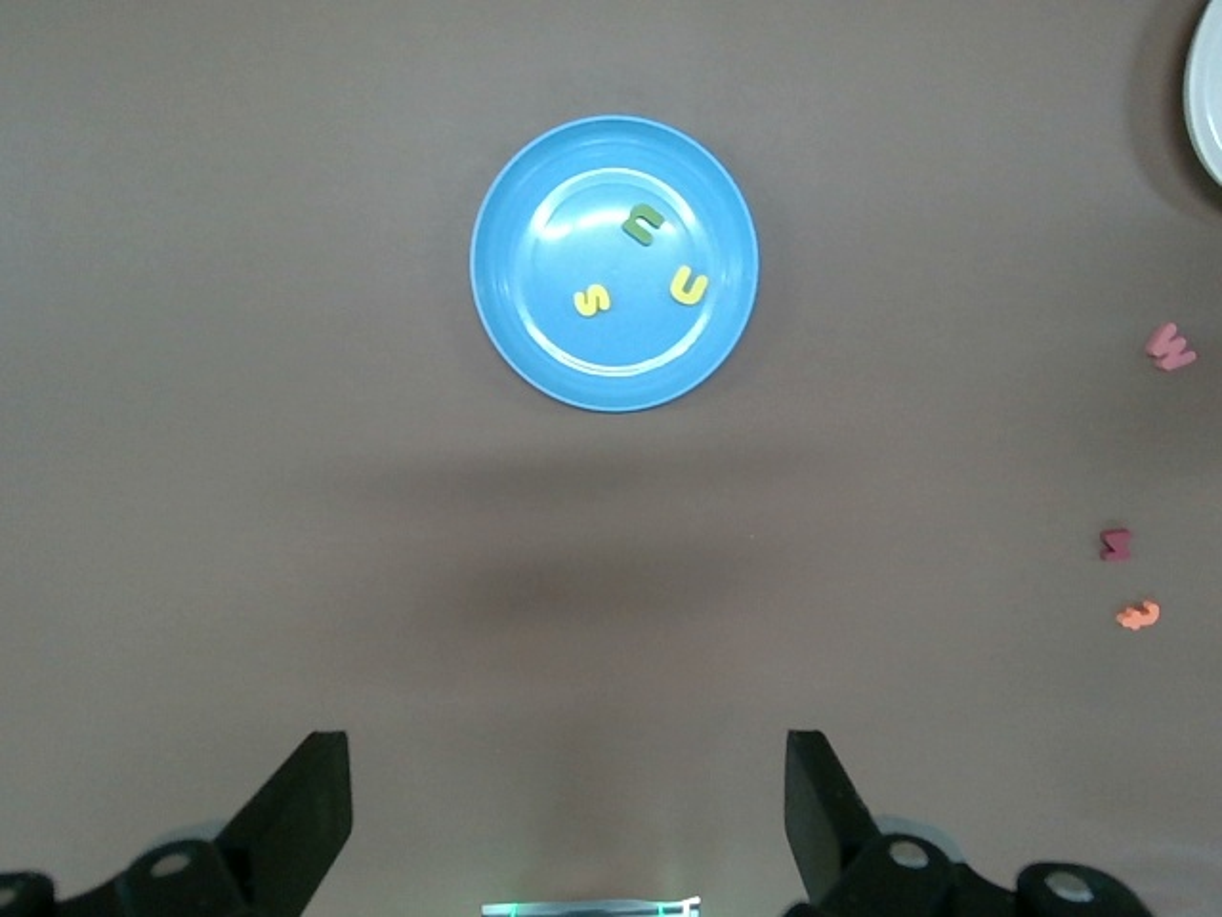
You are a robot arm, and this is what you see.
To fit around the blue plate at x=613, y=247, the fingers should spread 7.8in.
